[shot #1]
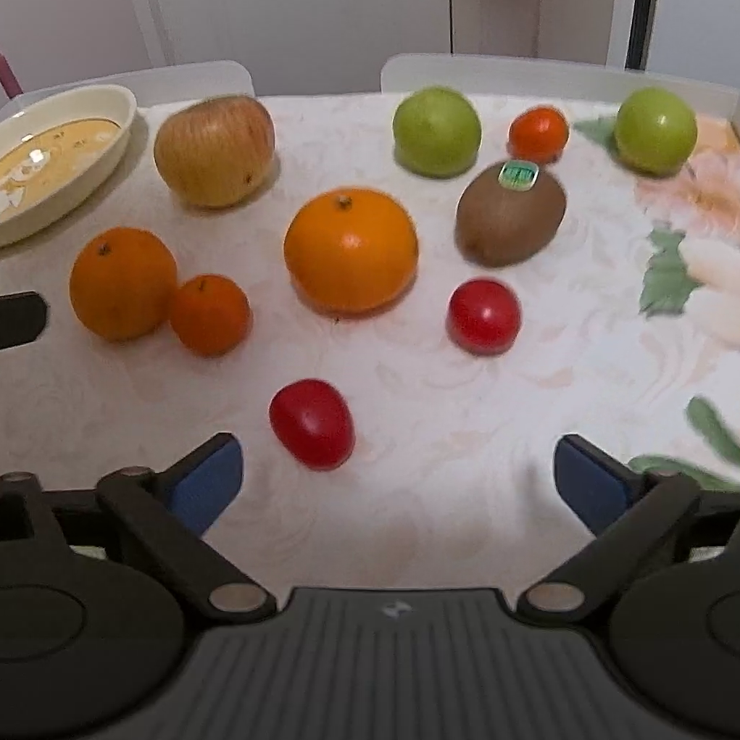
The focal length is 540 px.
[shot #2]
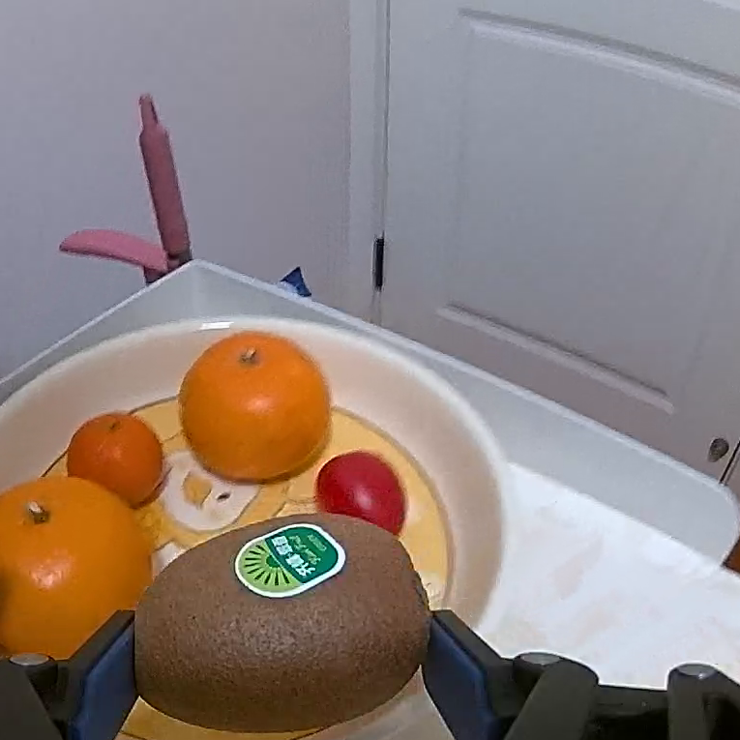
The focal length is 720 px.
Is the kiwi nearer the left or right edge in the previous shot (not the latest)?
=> Right.
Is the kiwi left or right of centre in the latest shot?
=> Left.
